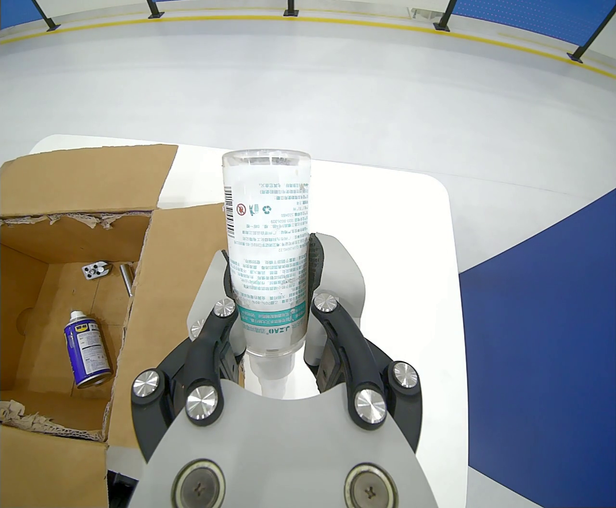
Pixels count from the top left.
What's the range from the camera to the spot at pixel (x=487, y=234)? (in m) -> 1.12 m from the camera.
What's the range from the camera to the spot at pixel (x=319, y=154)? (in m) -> 1.36 m from the camera.
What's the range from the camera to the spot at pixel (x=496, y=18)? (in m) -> 1.78 m from the camera.
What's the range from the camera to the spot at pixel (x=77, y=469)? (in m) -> 0.17 m from the camera.
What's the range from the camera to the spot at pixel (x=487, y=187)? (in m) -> 1.24 m from the camera.
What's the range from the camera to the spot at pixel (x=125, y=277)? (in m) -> 0.39 m from the camera.
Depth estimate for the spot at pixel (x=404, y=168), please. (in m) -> Somewhere near 1.30 m.
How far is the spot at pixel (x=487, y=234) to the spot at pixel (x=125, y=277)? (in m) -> Best guess: 1.47 m.
